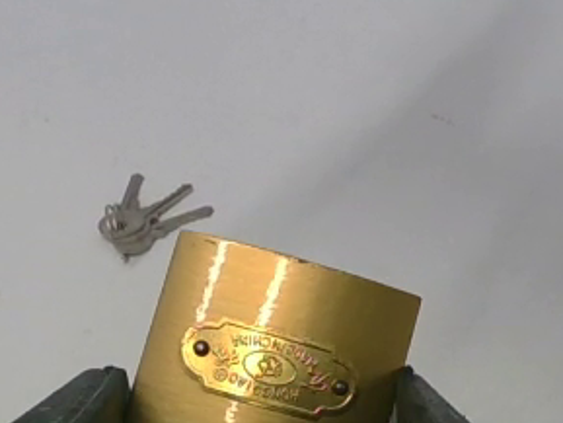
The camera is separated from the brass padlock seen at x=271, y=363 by 13.0 centimeters.
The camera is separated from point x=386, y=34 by 40.8 centimeters.
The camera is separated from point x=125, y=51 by 42.8 centimeters.
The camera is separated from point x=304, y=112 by 36.9 centimeters.
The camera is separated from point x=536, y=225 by 29.8 centimeters.
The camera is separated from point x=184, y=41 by 42.8 centimeters.
